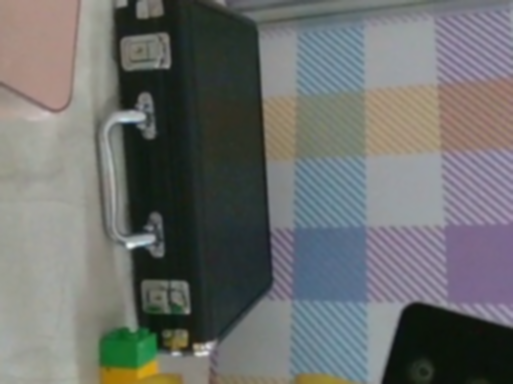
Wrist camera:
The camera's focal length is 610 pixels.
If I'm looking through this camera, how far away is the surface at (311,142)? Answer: 77.7 centimetres.
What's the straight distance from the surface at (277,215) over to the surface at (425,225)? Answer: 17.6 centimetres.
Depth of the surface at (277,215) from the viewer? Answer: 76.3 centimetres.
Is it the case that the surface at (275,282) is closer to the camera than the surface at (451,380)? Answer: No.
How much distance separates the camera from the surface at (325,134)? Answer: 77.4 centimetres.
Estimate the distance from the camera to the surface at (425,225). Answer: 71.2 centimetres.
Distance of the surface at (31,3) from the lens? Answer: 24.9 centimetres.
